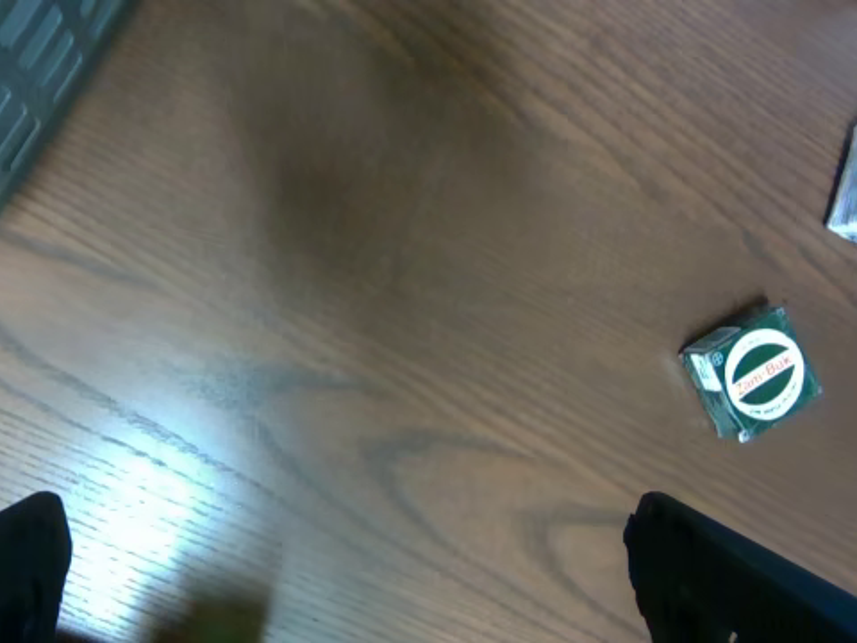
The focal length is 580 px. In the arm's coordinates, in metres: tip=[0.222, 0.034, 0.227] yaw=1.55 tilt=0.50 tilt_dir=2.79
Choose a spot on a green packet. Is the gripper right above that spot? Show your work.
Green packet: at (745, 363)
Going straight down, the gripper lands at: (267, 386)
Error right in the picture: about 0.287 m
Error up in the picture: about 0.016 m
Picture right, in the arm's axes = (cos(yaw), sin(yaw)) = (cos(1.55), sin(1.55)) = (0.021, 1.000)
Picture up, in the arm's axes = (-sin(yaw), cos(yaw)) = (-1.000, 0.021)
Move = error right * picture right + error up * picture up = 0.287 * (0.021, 1.000) + 0.016 * (-1.000, 0.021) = (-0.010, 0.287) m
New position = tip + move = (0.222, 0.034) + (-0.010, 0.287) = (0.212, 0.321) m
Distance to move = sqrt((-0.010)^2 + 0.287^2) = 0.287 m
Lined up (within 0.02 m)? 0.287 >= 0.02, so no
